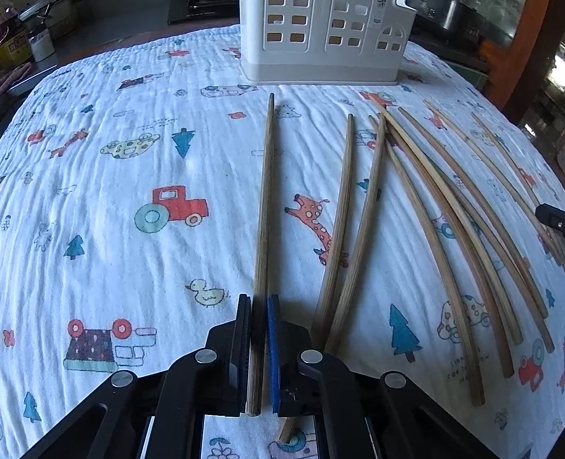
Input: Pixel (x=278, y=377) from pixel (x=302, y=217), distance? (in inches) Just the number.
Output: 4.1
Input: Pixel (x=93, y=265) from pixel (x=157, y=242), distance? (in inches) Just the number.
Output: 1.7
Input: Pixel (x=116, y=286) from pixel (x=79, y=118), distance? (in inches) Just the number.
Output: 8.2
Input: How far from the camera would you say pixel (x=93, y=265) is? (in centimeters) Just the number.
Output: 12.8
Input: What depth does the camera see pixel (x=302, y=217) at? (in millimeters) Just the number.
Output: 159
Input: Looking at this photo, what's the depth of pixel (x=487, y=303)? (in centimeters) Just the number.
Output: 13.4
